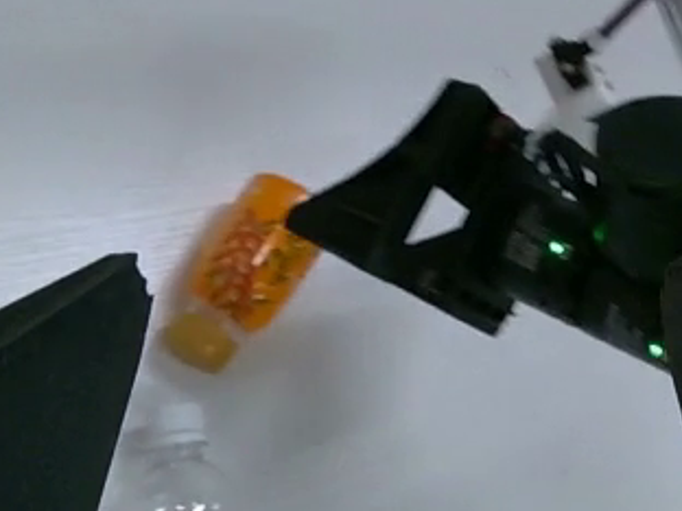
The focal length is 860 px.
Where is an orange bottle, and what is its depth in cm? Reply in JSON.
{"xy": [248, 265], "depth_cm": 48.8}
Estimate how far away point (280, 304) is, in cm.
50.4
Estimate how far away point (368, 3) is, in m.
0.693
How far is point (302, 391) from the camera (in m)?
0.539
